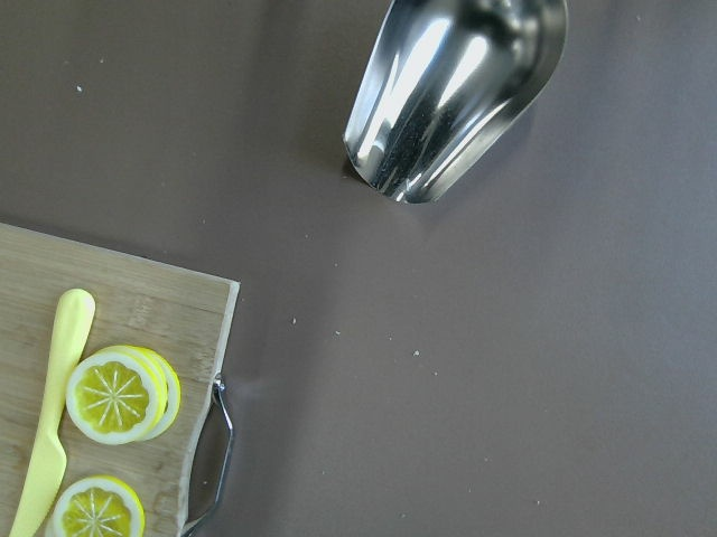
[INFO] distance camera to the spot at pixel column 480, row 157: 298mm
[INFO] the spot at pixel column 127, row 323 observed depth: 325mm
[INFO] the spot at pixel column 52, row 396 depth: 322mm
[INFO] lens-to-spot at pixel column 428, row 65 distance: 300mm
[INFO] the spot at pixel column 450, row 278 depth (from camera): 328mm
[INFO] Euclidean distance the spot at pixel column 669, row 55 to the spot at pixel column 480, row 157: 138mm
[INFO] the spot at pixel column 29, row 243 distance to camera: 328mm
